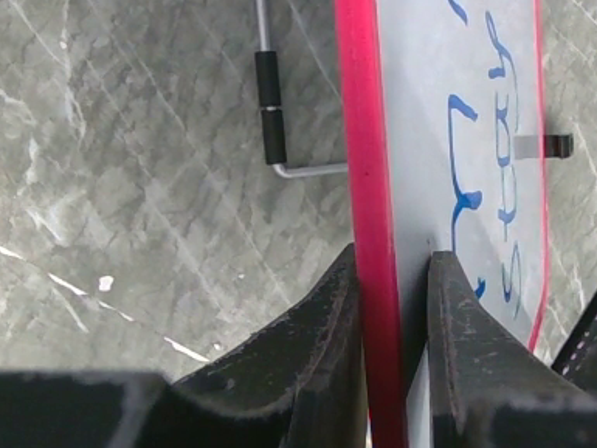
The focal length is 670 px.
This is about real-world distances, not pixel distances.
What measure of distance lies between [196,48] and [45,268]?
116 millimetres

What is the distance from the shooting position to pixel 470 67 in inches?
7.04

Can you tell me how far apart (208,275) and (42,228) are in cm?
7.4

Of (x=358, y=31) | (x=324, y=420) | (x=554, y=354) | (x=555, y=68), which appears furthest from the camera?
(x=554, y=354)

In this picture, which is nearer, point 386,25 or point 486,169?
point 386,25

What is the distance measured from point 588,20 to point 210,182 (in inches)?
9.71

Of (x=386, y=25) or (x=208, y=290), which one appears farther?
(x=208, y=290)

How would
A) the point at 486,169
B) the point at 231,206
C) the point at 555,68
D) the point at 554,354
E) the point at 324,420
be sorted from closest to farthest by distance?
the point at 324,420 < the point at 486,169 < the point at 231,206 < the point at 555,68 < the point at 554,354

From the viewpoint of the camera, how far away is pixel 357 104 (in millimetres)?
111

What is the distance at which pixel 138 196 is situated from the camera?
322mm

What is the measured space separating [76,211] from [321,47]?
0.445ft

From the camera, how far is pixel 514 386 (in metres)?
0.075

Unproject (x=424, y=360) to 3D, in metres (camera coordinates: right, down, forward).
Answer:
(0.025, 0.027, 0.131)

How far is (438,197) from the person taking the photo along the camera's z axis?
0.146m

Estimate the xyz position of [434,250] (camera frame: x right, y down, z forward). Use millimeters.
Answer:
(30, 6, 145)

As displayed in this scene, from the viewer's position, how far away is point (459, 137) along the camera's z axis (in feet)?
0.545

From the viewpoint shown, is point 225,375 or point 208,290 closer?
point 225,375

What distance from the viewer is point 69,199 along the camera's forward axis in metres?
0.314

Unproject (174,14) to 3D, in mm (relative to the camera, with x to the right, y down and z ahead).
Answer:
(-54, -95, 312)

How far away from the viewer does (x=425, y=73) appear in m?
0.138

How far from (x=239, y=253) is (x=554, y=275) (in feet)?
0.654

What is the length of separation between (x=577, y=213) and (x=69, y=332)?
29.1 cm

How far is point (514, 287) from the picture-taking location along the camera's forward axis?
0.822ft
